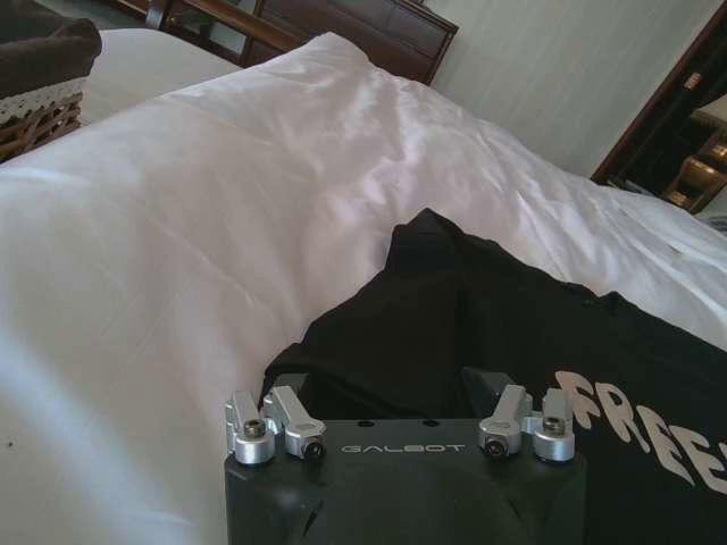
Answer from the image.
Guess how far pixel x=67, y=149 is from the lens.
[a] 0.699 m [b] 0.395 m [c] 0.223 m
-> [c]
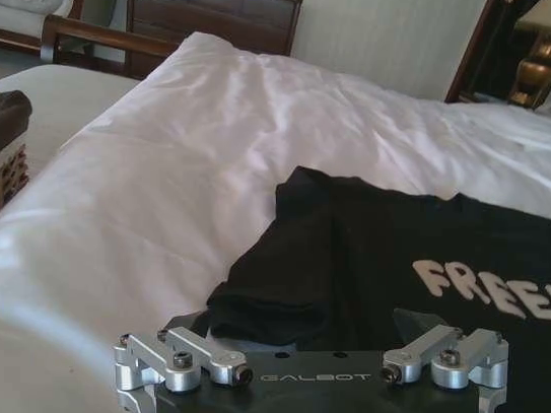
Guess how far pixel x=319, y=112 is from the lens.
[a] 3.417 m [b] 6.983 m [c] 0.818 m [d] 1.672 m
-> [c]
